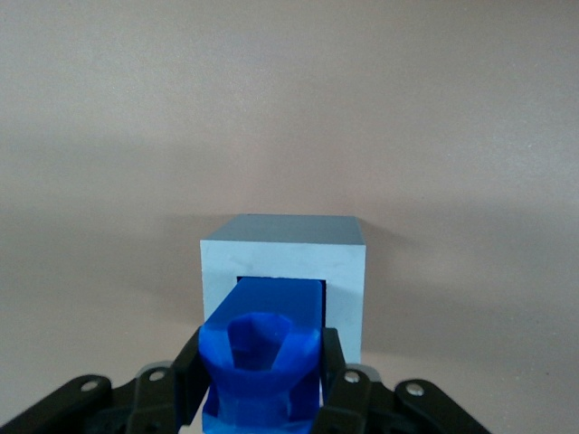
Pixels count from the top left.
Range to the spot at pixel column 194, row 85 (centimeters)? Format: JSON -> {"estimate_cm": 25.2}
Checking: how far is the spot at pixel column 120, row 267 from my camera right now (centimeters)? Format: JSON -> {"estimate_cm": 28.6}
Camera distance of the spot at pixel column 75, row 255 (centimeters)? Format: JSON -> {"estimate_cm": 28.8}
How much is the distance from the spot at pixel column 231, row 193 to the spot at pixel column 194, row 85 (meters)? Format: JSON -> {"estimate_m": 0.082}
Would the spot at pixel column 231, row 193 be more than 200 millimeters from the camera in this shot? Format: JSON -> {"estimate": true}
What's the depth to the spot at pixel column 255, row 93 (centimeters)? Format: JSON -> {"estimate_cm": 24.9}
